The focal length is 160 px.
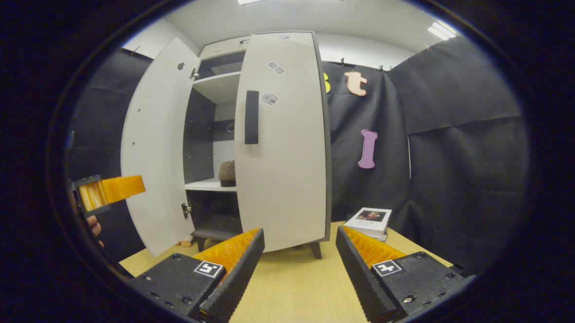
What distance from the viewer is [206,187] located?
1.504 ft

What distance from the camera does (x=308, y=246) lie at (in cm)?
51.5

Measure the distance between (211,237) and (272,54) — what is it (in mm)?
730

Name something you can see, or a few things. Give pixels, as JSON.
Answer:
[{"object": "black cloth wall", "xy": [460, 136]}]

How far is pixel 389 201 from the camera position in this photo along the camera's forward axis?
919mm

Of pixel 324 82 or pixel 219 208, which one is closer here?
pixel 324 82

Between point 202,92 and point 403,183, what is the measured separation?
1.382m

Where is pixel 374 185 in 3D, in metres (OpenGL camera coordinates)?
(0.598, -0.182, -0.933)

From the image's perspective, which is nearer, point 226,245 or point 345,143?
point 226,245

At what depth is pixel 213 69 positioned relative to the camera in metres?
0.576

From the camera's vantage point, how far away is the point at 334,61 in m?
1.003

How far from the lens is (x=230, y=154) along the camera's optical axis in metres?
0.723

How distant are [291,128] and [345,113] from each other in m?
0.688

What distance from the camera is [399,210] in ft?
2.956

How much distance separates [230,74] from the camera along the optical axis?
45.6cm

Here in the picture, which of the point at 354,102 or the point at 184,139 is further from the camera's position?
the point at 354,102

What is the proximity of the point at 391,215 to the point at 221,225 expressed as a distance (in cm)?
114.0

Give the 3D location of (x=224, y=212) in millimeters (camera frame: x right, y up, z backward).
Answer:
(-297, -265, -644)
